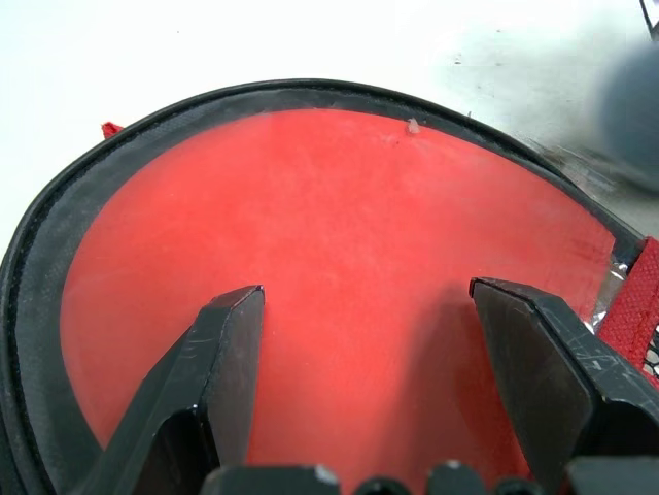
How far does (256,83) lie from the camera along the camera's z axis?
15.8 cm

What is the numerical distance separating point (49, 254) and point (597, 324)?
0.15 meters

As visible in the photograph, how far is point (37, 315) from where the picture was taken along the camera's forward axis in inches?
4.02

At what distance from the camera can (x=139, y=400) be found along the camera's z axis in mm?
63

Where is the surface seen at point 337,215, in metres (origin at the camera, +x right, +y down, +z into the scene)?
(0.002, -0.011, 0.131)

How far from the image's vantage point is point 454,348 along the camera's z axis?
0.11 meters

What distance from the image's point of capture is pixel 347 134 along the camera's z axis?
149mm

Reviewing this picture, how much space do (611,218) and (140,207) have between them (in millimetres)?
150

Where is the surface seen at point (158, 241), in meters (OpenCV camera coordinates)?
(-0.050, -0.002, 0.119)

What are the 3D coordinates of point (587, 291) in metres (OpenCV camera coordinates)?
(0.075, 0.012, 0.117)

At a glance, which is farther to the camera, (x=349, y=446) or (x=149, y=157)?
(x=149, y=157)

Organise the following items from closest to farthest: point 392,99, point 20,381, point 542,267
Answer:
point 20,381 < point 542,267 < point 392,99

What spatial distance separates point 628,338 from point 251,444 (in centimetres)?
9.9

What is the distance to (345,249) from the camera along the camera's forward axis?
0.405ft

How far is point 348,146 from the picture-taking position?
0.480ft

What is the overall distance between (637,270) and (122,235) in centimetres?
15.4

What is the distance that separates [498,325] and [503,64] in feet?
0.59

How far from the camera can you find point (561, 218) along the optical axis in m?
0.13

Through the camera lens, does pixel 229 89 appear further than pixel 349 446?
Yes

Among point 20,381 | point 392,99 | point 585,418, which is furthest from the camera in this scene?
point 392,99

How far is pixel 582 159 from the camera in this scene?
0.18m

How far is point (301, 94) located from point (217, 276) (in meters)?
0.09

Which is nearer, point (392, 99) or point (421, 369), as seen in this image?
point (421, 369)
